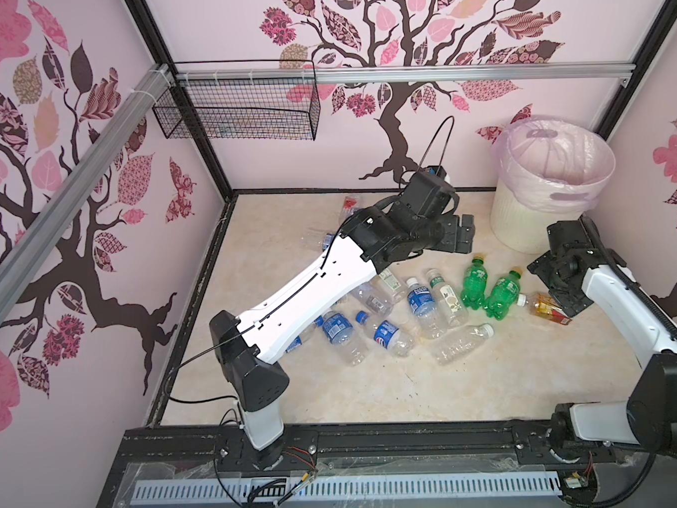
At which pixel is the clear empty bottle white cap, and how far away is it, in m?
(462, 340), 0.893 m
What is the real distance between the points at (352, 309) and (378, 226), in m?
0.521
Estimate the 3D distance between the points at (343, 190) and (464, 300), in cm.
57.5
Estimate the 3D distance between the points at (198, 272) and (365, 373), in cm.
59.6
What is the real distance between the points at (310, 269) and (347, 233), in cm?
6.7
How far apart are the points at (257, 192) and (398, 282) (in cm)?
62.1
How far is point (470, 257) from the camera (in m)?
1.052
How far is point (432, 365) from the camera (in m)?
0.866
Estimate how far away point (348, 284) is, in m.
0.480
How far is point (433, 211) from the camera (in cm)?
52.6
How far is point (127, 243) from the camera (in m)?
0.789
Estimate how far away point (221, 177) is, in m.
1.183
